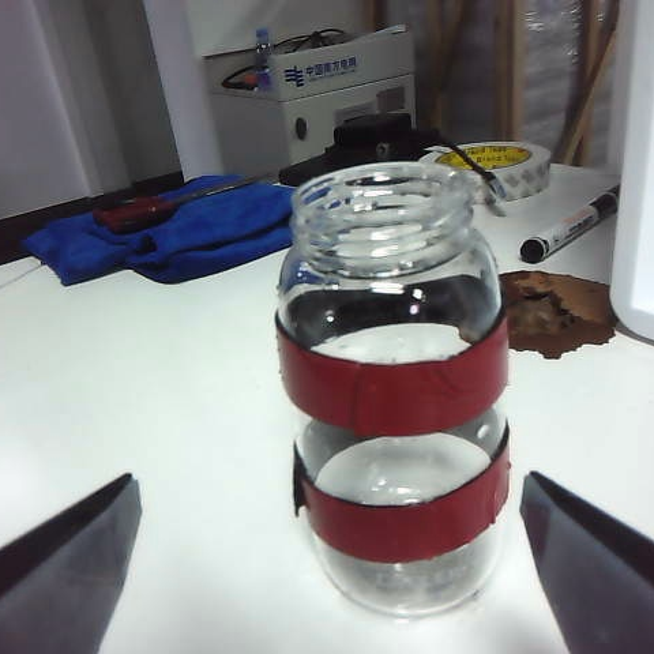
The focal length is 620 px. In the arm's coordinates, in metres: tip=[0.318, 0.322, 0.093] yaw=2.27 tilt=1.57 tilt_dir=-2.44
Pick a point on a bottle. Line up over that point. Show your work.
Bottle: pixel (395, 395)
Going straight down, the gripper lands: below the image
Error right in the image ≈ 0.025 m
Error up in the image ≈ 0.052 m
Image right, in the arm's axes = (cos(yaw), sin(yaw)) = (cos(2.27), sin(2.27)) = (-0.644, 0.765)
Image up, in the arm's axes = (-sin(yaw), cos(yaw)) = (-0.765, -0.644)
Move = error right * image right + error up * image up = 0.025 * (-0.644, 0.765) + 0.052 * (-0.765, -0.644) = (-0.056, -0.014) m
New position = tip + move = (0.318, 0.322) + (-0.056, -0.014) = (0.262, 0.308) m
Distance to move = sqrt((-0.056)^2 + (-0.014)^2) = 0.058 m
Lined up to begin with (within 0.02 m)? 0.058 >= 0.02, so no
